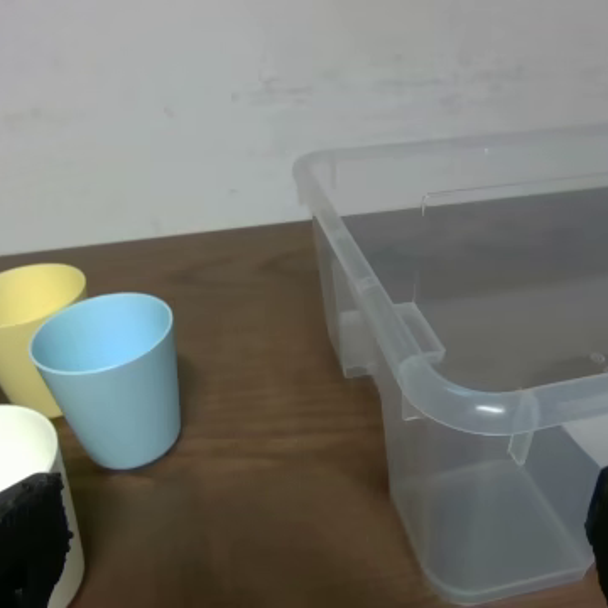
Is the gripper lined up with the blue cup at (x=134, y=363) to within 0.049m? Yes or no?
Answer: No.
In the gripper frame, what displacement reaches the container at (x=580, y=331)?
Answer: 0.199m to the right; 0.127m down; 0.291m forward.
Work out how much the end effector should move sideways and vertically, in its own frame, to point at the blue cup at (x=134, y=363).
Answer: 0.093m to the left; 0.078m down.
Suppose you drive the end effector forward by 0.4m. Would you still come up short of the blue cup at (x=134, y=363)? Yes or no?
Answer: No.
